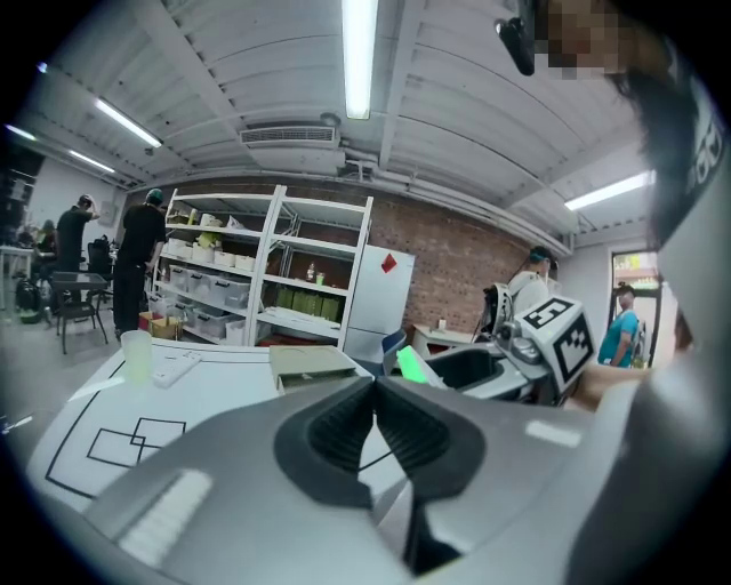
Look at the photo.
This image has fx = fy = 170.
1. Report the depth value at the spot at pixel x=308, y=167. Measure in metres.
2.03m.
2. how far away is the spot at pixel x=371, y=215 from the spot at pixel x=326, y=344
Measure in metres.
1.85m.
3. Estimate the camera's range to the spot at pixel x=371, y=215. Measure in metres.
2.33m.
